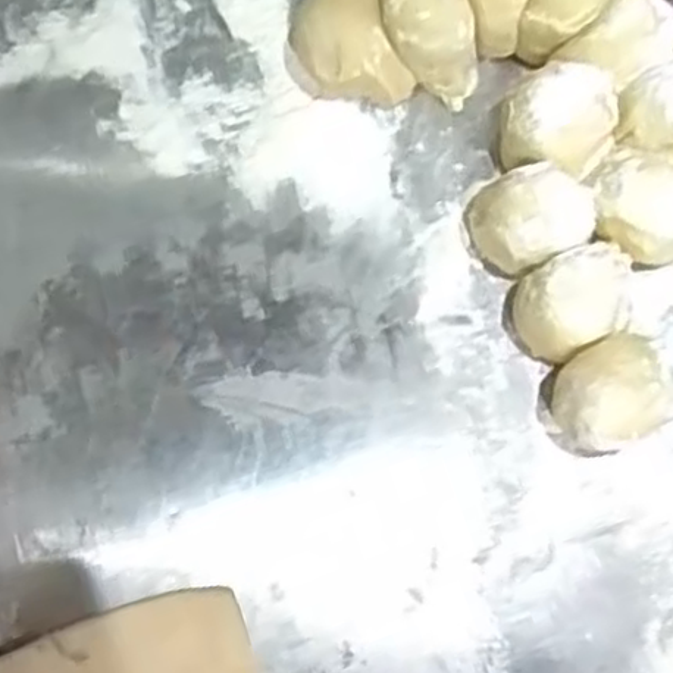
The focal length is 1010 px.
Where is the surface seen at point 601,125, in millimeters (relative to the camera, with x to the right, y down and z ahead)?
(127, -100, 484)

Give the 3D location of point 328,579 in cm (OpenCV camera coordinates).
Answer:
(-0.4, 11.8, 48.2)

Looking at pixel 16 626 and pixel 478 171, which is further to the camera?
pixel 478 171

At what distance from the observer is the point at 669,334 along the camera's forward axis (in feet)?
1.665

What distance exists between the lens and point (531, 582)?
483mm

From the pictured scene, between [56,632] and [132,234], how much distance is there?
0.650 ft

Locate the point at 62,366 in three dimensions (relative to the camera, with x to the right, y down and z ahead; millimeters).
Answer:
(-137, 15, 502)

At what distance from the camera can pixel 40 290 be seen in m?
0.507

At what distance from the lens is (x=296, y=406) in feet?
1.636

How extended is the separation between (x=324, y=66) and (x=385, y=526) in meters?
0.227

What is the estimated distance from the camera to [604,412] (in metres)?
0.455

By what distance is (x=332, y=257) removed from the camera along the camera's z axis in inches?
20.23

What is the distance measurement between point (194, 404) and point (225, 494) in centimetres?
4.7

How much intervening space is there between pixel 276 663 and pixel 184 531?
0.077 m

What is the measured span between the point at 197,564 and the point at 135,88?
0.813ft

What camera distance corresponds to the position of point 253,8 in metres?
0.545

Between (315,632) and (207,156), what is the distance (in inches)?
9.71

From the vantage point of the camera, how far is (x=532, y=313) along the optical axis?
475mm

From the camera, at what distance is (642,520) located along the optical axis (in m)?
0.490

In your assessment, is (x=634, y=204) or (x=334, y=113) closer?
(x=634, y=204)
